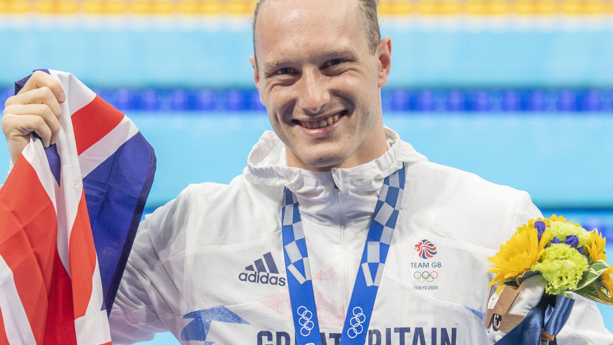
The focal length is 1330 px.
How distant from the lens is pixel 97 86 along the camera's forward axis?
25.6 ft

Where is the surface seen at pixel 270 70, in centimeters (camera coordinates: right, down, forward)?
(-9, -24, 311)

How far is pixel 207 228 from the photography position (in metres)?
3.42

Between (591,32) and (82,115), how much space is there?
4.68 metres

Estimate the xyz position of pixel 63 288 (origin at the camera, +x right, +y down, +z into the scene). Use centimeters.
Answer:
(-55, 26, 301)

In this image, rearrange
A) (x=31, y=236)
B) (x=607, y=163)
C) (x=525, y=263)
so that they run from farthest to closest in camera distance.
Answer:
(x=607, y=163) > (x=31, y=236) > (x=525, y=263)

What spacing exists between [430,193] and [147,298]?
2.57ft

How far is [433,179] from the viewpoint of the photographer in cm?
348

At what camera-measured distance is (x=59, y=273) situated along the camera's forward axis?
9.92ft

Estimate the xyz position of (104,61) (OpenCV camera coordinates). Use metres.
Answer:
(-1.17, -0.64, 7.70)

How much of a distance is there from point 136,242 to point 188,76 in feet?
14.3

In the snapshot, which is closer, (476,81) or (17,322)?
(17,322)

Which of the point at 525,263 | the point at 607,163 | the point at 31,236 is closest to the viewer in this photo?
the point at 525,263

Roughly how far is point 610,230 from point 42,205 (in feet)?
16.1

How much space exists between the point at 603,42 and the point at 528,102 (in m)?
0.55

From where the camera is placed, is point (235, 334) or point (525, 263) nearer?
point (525, 263)

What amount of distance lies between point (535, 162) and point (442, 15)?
122cm

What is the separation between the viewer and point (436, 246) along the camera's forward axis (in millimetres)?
3282

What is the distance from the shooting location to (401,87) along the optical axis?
7.66 metres

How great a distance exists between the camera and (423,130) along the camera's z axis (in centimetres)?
746

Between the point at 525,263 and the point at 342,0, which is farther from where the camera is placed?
the point at 342,0

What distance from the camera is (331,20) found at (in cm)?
306

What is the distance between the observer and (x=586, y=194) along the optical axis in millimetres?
7159
